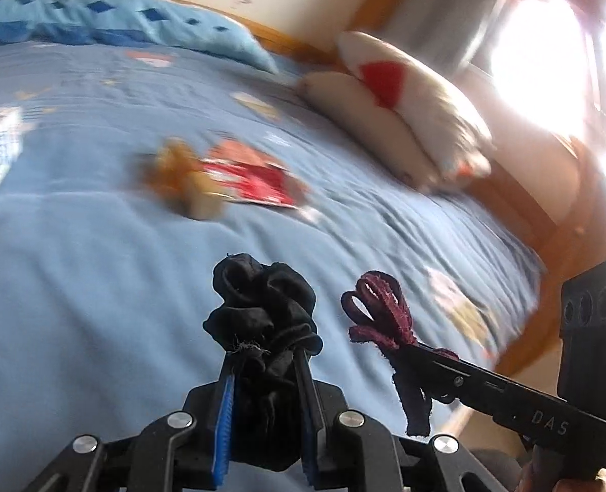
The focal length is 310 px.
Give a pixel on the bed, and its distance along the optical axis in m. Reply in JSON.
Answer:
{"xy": [60, 311], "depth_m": 0.137}

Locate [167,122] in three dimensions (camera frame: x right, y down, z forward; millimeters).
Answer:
(-186, -182, 393)

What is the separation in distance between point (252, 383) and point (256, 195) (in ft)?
0.82

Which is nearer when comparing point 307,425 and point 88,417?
point 307,425

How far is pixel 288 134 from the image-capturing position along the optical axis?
59.4 cm

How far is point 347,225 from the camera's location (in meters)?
0.39

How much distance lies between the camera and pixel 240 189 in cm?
32.0

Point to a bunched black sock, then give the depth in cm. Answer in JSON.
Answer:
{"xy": [264, 321], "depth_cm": 11.2}

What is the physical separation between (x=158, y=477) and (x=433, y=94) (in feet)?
2.87

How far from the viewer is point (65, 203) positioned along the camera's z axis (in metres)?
0.20

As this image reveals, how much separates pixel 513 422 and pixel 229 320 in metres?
0.13

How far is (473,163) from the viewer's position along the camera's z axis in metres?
0.79

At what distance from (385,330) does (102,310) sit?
0.544 ft

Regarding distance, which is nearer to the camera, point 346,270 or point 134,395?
point 134,395

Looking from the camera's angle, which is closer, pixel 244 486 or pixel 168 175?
pixel 244 486

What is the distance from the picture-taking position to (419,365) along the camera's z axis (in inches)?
5.92

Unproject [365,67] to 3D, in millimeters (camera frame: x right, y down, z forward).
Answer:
(192, -514, 786)

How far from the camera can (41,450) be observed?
8.2 cm

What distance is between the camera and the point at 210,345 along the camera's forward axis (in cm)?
17.9
